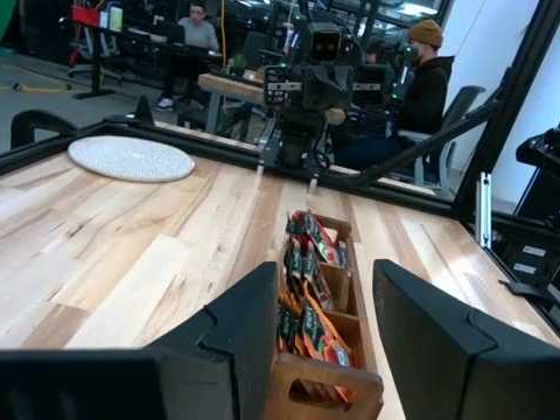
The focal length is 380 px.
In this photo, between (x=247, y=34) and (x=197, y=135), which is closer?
(x=197, y=135)

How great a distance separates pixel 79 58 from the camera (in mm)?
4531

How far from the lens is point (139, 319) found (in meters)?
0.321

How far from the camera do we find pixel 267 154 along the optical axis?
2.530 feet

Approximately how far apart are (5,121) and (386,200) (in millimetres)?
3147

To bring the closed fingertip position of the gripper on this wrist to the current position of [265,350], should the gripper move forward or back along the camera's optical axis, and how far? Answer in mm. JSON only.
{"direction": "back", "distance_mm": 25}

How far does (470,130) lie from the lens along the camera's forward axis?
0.685 m

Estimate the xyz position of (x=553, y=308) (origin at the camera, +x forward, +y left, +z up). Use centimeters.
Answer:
(51.4, -38.7, -13.9)

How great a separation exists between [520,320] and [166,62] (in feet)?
13.611

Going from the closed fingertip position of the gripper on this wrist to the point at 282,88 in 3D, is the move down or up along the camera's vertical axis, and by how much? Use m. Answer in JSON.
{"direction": "up", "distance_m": 0.197}

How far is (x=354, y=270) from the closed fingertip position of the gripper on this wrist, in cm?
27.8

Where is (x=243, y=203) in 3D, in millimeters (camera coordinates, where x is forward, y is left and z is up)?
(591, 56, 10)

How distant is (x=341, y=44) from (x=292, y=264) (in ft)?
1.226

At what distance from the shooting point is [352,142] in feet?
8.221

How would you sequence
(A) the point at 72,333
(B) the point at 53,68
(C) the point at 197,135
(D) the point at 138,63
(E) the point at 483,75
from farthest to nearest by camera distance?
(B) the point at 53,68 → (D) the point at 138,63 → (E) the point at 483,75 → (C) the point at 197,135 → (A) the point at 72,333

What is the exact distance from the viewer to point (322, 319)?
0.915ft

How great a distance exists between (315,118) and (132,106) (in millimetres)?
3799

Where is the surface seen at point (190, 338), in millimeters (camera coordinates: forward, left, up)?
(64, 15, -22)

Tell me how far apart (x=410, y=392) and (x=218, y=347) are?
0.153 feet

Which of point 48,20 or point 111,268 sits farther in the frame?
point 48,20

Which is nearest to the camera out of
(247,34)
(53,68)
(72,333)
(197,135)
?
(72,333)

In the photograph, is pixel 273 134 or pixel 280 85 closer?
pixel 280 85

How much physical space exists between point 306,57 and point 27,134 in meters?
0.470

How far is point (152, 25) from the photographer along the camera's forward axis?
3.907 metres

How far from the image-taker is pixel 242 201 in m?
0.600

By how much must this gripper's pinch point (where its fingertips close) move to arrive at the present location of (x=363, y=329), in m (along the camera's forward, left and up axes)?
(0.189, -0.052, -0.075)

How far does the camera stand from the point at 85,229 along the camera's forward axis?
0.428 m
